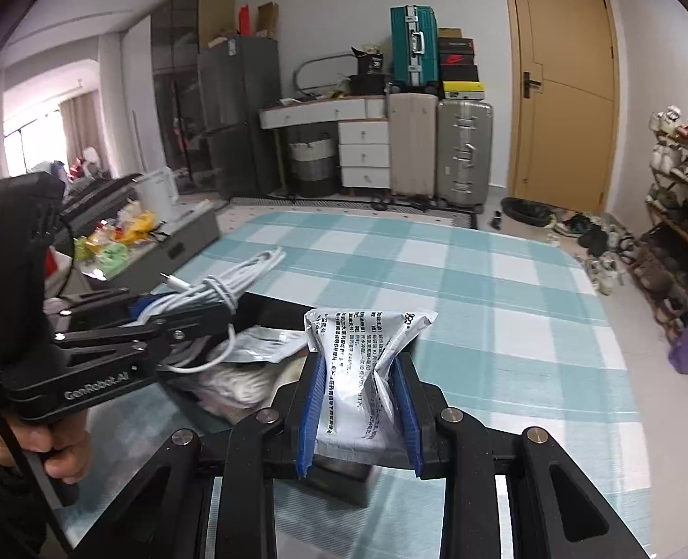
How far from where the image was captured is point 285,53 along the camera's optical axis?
1.868m

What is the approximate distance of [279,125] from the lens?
6.182 ft

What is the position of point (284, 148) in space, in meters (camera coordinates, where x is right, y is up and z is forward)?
(-0.495, 1.074, 2.148)

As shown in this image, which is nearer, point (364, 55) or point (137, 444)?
point (137, 444)

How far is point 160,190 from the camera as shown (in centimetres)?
93.6

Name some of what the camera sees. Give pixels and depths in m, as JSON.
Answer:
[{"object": "crumpled silver packet", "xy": [368, 375], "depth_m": 0.117}, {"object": "checked tablecloth", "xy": [508, 295], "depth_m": 0.341}]

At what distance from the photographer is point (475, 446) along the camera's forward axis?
6.0 centimetres

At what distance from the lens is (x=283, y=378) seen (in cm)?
20.9

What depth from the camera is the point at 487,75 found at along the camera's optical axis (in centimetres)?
150.6

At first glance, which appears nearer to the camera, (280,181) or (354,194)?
(354,194)

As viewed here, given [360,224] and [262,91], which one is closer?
[360,224]

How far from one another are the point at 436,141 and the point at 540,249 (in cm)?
141.5

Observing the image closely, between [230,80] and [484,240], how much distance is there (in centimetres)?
226.3

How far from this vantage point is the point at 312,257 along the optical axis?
18.09 inches

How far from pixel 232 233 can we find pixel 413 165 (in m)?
1.468

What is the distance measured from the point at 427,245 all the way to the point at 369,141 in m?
1.523

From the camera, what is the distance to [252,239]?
1.771 ft

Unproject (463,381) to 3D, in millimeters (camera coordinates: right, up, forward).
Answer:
(113, -96, 243)
